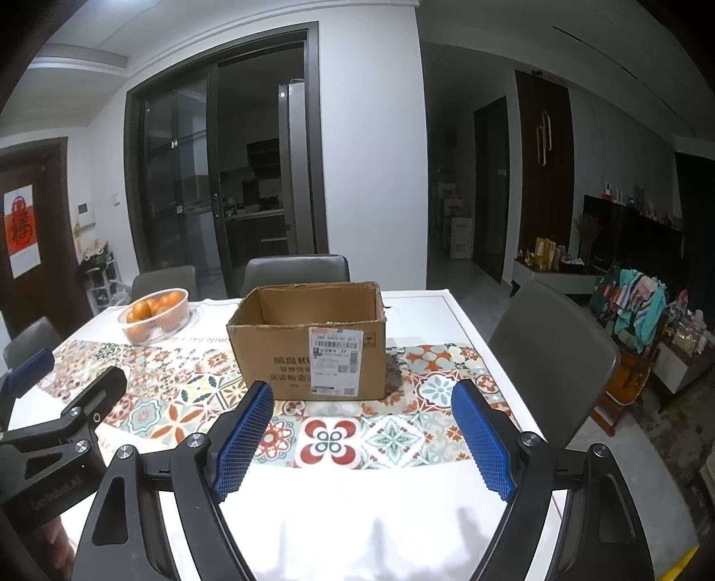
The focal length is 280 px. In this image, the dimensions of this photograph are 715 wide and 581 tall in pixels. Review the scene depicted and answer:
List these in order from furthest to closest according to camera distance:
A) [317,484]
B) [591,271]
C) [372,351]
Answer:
[591,271]
[372,351]
[317,484]

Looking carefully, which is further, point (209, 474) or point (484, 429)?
point (484, 429)

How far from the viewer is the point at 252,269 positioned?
867 millimetres

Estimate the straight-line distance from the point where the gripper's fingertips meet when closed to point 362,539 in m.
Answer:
0.235

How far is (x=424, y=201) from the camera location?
1456mm

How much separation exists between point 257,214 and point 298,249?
76.46 inches

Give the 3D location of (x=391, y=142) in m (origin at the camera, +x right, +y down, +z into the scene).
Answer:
(0.165, -0.905, 1.313)

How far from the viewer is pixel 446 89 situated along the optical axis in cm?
253.9

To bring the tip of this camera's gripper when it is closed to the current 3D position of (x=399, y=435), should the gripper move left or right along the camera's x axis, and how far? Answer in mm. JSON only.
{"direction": "right", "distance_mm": 52}

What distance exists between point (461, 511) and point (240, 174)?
4093 millimetres

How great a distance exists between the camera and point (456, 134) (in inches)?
123.14

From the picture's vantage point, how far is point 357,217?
1.507m

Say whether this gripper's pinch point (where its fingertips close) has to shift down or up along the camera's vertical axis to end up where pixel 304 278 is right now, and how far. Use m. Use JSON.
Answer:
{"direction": "up", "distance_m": 0.129}

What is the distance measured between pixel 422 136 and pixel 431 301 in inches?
42.74

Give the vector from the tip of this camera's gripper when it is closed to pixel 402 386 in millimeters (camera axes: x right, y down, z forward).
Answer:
(69, 98, 325)

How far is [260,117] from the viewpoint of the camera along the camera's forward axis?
2834 millimetres

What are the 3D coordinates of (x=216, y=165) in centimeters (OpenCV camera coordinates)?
(-93.7, -91.9, 142.3)

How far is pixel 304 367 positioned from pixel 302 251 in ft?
4.859

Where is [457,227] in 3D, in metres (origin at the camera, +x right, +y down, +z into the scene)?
(1.271, -1.058, 3.382)

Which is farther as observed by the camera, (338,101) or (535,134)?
(535,134)

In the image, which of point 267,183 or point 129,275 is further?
point 267,183

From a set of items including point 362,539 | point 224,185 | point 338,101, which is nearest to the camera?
point 362,539

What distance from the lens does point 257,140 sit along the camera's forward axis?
2.990 m

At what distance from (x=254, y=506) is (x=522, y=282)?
2.523 meters

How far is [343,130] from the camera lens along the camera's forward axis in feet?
4.207

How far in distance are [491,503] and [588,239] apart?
9.048 feet

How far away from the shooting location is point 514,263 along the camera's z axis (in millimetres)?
2277
